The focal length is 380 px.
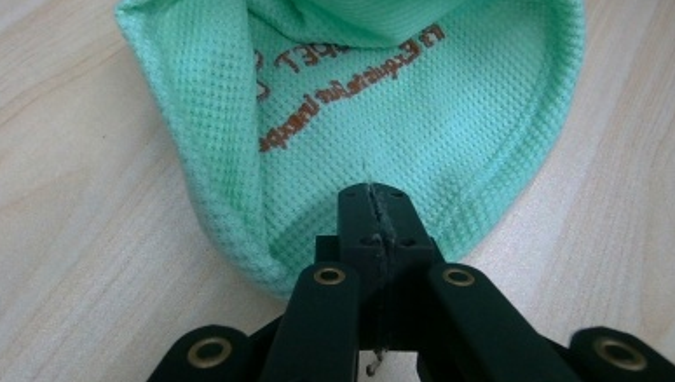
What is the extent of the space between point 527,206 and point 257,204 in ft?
0.287

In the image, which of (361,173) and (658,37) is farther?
(658,37)

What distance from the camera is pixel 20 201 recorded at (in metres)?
0.104

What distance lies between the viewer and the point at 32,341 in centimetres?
9.4

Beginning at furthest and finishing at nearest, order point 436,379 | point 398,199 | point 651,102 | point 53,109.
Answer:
point 651,102 → point 53,109 → point 398,199 → point 436,379

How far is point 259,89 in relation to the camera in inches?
3.96

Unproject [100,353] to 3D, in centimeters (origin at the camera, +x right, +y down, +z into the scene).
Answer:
(-6.0, 4.1, 9.5)

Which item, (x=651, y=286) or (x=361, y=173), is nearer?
(x=361, y=173)

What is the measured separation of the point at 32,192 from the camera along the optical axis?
10.5 cm

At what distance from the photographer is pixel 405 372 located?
89 millimetres

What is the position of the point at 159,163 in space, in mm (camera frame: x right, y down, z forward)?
(-53, -8, 112)

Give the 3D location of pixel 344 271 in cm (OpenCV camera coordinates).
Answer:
(0.1, 1.5, 7.0)

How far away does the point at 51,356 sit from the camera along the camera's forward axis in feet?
0.306

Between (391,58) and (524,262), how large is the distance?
2.94 inches

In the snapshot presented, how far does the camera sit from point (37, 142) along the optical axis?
10.9 centimetres

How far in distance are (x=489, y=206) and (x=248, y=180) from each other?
6.2 cm

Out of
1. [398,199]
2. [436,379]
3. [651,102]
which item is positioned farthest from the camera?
[651,102]

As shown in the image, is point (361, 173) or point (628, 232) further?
point (628, 232)

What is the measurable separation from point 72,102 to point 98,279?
56 millimetres

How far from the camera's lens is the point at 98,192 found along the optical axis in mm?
107

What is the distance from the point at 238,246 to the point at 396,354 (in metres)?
0.045

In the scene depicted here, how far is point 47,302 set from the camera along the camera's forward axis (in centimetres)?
9.7

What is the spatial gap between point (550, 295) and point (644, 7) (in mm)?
134
